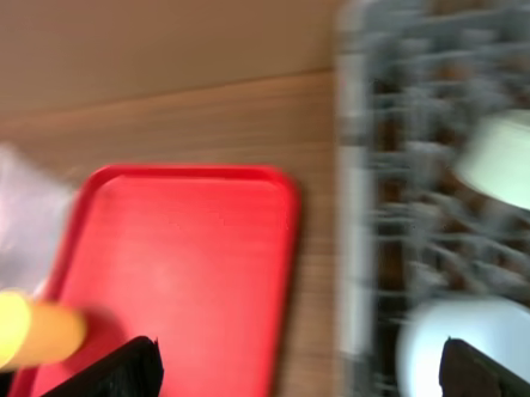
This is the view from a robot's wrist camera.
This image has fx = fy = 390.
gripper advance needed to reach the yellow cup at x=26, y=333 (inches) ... 8.4
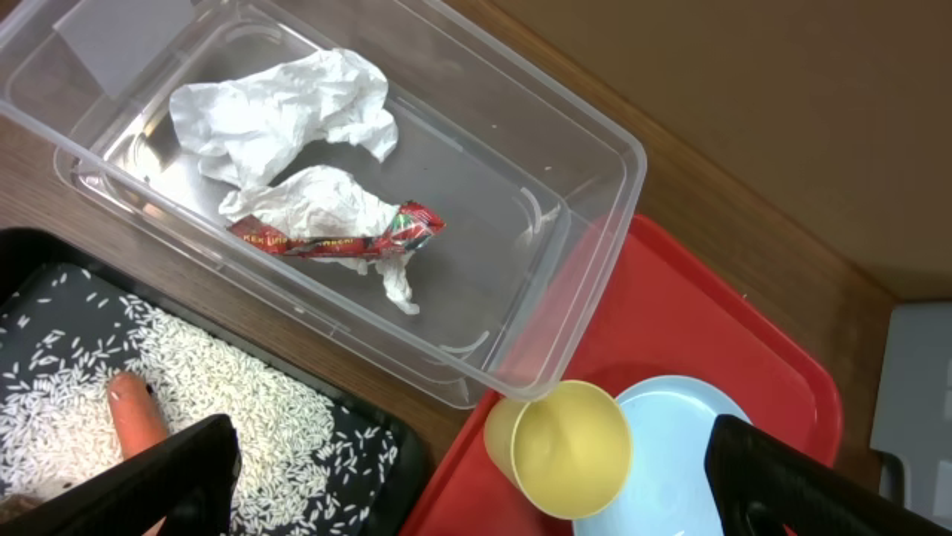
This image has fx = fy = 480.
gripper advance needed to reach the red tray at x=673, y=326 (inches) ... 11.0
